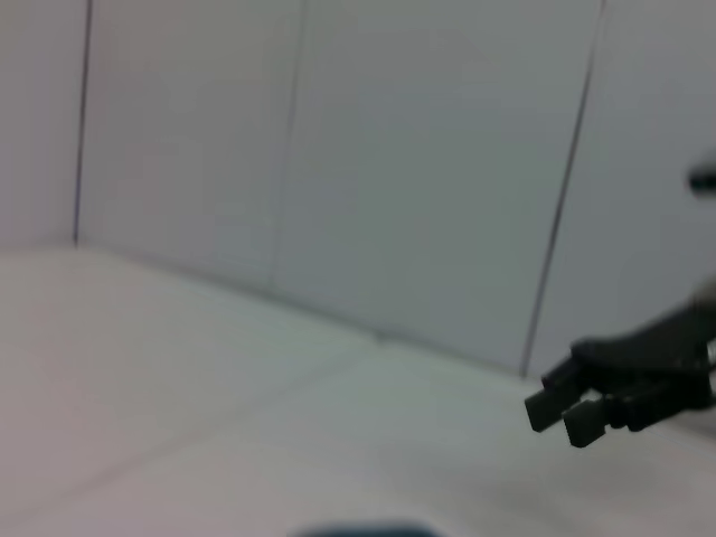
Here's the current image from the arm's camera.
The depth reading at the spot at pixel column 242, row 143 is 973 mm.
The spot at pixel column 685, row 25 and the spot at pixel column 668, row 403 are 465 mm apart.
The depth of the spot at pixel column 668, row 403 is 393 mm.
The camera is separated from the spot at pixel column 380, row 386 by 731 mm.
